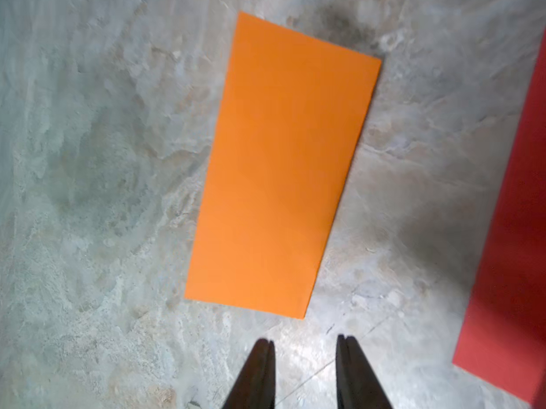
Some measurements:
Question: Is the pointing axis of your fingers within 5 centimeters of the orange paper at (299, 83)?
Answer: No.

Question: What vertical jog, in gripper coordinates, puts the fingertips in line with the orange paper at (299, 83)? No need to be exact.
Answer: 0.07 meters up.

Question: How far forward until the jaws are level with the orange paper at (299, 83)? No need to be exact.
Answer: 0.06 meters.

